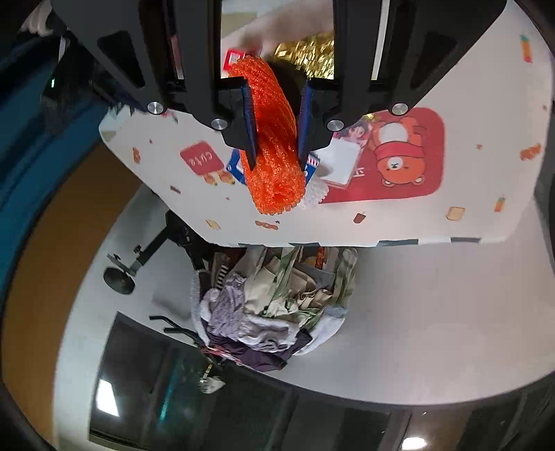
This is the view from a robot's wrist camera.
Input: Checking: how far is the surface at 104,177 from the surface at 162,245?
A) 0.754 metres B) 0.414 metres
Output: A) 0.754 metres
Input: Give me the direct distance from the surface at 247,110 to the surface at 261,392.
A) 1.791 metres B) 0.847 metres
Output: A) 1.791 metres
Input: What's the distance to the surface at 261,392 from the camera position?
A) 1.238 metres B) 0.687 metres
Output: A) 1.238 metres
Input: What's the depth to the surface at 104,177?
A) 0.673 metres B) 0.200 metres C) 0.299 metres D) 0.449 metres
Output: A) 0.673 metres
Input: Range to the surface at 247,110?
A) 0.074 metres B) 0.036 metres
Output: A) 0.074 metres
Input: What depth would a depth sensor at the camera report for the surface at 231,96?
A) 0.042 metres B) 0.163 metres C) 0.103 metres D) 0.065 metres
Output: D) 0.065 metres
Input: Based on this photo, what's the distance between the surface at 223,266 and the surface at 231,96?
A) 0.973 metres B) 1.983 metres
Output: A) 0.973 metres
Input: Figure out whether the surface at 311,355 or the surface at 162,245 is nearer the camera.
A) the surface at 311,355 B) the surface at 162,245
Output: A) the surface at 311,355
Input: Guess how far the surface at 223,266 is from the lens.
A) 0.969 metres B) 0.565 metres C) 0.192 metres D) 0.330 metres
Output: A) 0.969 metres
